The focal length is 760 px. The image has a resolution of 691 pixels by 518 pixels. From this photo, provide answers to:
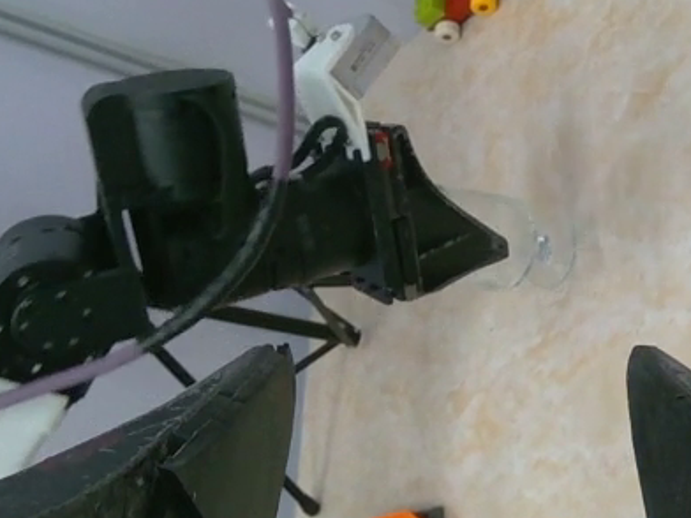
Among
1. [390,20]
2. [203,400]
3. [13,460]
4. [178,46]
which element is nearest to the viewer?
[203,400]

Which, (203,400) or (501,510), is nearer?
(203,400)

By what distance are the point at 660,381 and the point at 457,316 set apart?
0.608 m

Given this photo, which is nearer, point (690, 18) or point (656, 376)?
point (656, 376)

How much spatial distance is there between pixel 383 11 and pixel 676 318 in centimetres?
55.8

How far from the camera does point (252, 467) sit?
126 millimetres

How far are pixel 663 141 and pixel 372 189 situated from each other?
0.858 ft

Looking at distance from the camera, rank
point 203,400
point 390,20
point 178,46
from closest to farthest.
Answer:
1. point 203,400
2. point 390,20
3. point 178,46

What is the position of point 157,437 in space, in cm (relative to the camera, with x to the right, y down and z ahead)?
(-2.3, 2.2, 10.0)

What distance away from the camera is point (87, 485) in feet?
0.281

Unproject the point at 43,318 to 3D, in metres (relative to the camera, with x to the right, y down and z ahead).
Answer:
(-0.129, 0.026, 0.358)

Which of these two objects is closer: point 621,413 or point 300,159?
point 300,159

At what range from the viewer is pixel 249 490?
124 mm

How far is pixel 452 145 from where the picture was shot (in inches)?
31.55

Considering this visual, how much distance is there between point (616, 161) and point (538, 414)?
211mm

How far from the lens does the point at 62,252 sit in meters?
0.368

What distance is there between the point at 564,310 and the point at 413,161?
9.36 inches

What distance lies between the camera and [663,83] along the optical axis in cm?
54.8

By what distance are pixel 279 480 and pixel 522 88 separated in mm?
628

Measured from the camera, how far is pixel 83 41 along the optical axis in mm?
995

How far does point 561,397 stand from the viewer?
57.2 cm

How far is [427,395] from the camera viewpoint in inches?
29.00

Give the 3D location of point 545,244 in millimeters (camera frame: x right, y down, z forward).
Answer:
(166, -12, 615)
